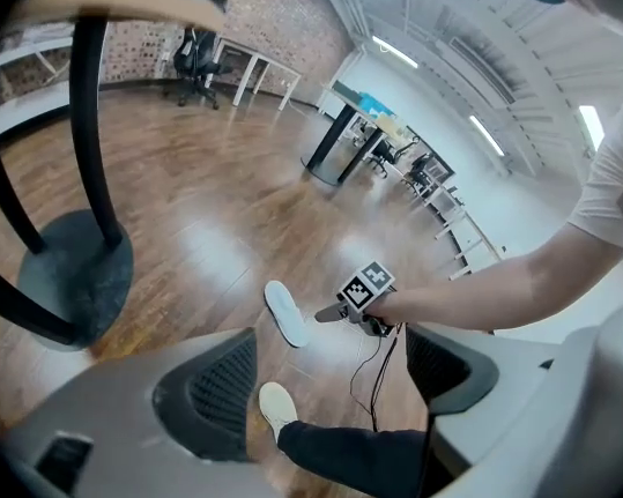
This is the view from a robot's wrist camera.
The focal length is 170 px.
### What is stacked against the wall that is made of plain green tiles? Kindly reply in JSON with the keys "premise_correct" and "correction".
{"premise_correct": false, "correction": "No wall of plain green tiles is visible; the walls in view are brick and plain white."}

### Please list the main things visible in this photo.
Gripper jaws, footwear, a person's arm and leg, a handheld device, cables, tables, chairs, ceiling lights

### Need the farther of the surface at [465, 230] and the surface at [214, 326] from the camera.
the surface at [465, 230]

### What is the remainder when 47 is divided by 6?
The remainder is 5, because 6 multiplied by 7 is 42 and 47 minus 42 is 5.

### Distance from the surface at [191, 215] to the slipper near [282, 313]?
25.7 inches

### For this image, determine the depth of the slipper near [282, 313].
29.2 inches

### Looking at this photo, what's the depth of the surface at [465, 116]?
124.2 inches

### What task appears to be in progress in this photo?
Apparently picking up or positioning a white shoe-shaped item

